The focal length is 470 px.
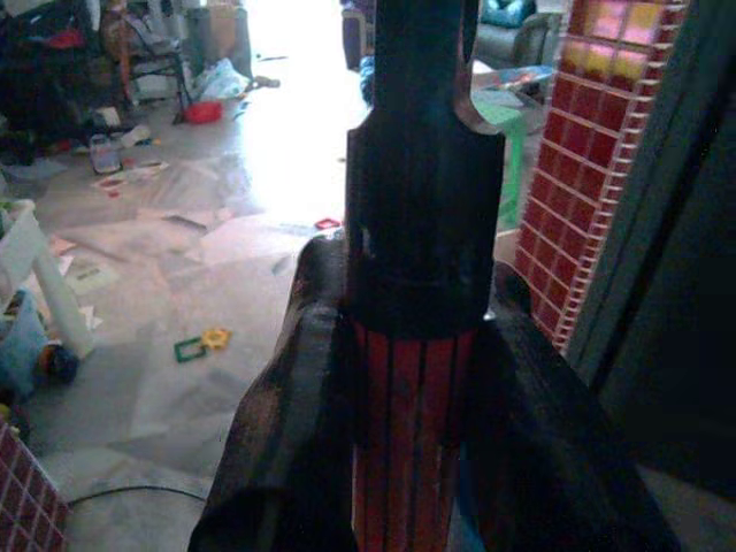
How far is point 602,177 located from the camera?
680mm

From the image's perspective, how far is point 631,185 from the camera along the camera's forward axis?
662 millimetres

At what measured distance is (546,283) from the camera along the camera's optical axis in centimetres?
83.2

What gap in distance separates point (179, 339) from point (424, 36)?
1314 mm

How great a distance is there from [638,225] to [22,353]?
1.274 metres

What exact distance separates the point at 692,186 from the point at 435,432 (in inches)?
30.23

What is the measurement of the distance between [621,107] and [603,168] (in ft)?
0.277

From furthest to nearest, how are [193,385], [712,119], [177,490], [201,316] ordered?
[201,316] → [193,385] → [177,490] → [712,119]

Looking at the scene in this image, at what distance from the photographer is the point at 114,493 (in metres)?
0.905

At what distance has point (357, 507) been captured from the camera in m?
0.092

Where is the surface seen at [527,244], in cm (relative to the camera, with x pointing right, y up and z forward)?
(28.5, 5.5, 86.6)

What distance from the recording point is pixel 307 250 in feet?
0.372

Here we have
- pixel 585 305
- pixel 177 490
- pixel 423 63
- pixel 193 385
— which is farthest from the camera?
pixel 193 385

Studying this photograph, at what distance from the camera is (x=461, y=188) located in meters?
0.062

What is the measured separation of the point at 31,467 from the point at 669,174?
3.600 ft

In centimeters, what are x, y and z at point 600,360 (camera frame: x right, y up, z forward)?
(43.0, -16.3, 88.2)

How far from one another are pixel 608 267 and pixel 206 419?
2.860 feet

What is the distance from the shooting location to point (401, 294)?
0.069 metres

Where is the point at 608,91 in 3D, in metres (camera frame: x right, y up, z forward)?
(0.323, 0.250, 0.641)

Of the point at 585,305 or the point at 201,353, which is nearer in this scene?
the point at 585,305

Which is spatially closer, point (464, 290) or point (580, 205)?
point (464, 290)

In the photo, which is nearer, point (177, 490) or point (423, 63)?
point (423, 63)

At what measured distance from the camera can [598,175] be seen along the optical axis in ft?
2.240
